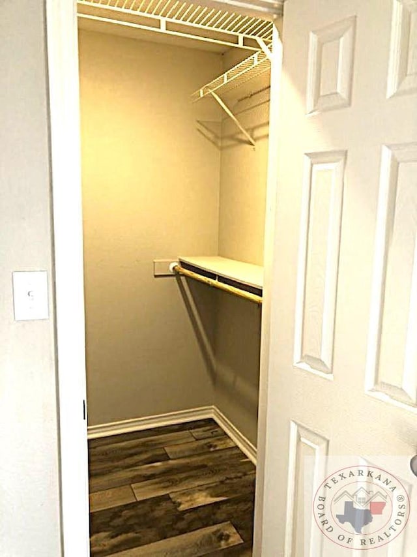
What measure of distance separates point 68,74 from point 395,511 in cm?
128

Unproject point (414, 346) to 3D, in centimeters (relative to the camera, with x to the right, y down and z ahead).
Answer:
(46, 15, 104)

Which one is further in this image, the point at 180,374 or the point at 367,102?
the point at 180,374

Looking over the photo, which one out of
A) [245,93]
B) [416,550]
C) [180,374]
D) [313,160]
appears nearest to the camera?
[416,550]

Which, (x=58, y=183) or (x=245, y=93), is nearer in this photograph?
(x=58, y=183)

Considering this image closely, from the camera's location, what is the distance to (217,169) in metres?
2.95

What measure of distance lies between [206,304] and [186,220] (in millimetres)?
555

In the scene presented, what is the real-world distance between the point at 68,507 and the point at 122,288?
1.69m

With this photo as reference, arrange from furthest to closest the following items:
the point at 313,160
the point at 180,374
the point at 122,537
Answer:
1. the point at 180,374
2. the point at 122,537
3. the point at 313,160

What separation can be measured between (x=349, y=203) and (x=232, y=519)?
165 cm

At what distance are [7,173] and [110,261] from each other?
1694mm

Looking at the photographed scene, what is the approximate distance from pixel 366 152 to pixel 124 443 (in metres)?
2.33

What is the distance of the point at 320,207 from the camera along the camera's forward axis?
125cm

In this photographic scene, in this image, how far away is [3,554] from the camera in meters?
1.18

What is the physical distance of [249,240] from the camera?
8.66 ft

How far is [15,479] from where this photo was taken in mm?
1175

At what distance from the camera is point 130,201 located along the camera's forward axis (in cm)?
276

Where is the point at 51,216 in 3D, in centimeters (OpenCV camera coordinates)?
(-38, -15, 113)

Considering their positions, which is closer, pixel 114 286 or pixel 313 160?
pixel 313 160

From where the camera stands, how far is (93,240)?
2717 mm

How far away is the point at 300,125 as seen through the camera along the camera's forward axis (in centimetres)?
131

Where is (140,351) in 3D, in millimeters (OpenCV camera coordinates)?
(-425, 457, 2922)

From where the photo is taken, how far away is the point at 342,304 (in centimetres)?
120
